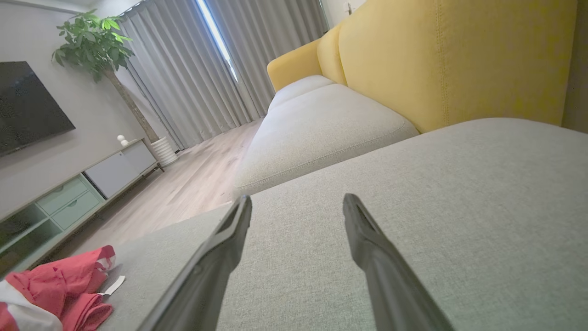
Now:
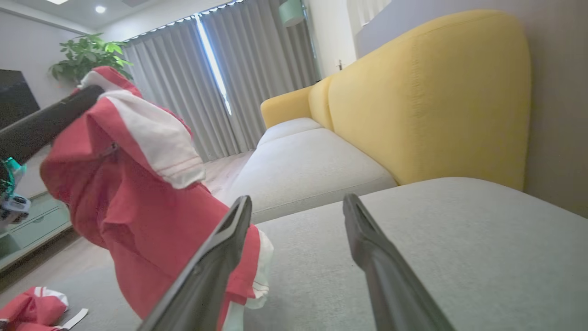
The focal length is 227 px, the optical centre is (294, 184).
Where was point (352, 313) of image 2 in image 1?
hidden
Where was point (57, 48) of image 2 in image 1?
[55, 32]
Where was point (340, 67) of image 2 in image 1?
[349, 12]
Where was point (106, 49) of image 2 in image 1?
[103, 27]
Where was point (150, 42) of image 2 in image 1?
[145, 12]
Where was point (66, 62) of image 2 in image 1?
[67, 46]
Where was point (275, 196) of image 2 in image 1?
[290, 158]
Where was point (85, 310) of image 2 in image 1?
[122, 277]
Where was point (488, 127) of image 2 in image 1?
[523, 59]
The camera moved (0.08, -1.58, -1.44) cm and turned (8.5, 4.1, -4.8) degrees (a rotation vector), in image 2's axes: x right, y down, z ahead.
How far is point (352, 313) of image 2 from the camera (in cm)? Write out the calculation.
In image 1: hidden, so can't triangulate
Estimated depth ≈ 22.3 cm
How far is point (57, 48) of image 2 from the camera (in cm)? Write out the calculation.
In image 1: (55, 32)
Lens distortion: too large to triangulate
Estimated depth ≈ 245.0 cm
